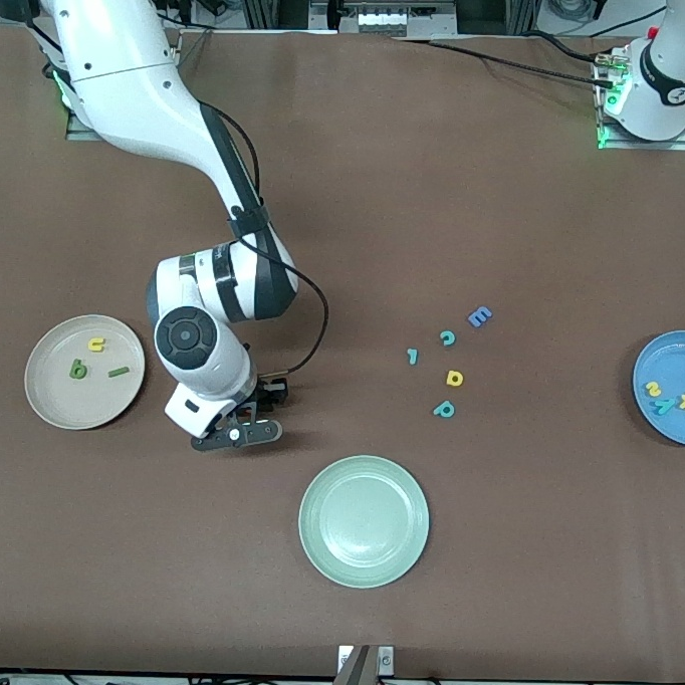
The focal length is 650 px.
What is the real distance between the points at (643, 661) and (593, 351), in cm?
48.7
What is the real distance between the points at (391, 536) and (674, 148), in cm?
91.0
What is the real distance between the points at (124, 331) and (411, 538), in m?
0.594
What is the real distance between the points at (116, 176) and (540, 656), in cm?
111.0
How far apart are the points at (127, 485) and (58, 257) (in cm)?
44.5
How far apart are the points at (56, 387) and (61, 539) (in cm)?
25.1
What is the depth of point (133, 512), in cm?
103.8
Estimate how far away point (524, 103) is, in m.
1.288
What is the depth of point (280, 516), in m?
1.033
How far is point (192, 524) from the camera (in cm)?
103.0
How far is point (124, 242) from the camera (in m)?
1.193
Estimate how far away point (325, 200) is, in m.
1.222
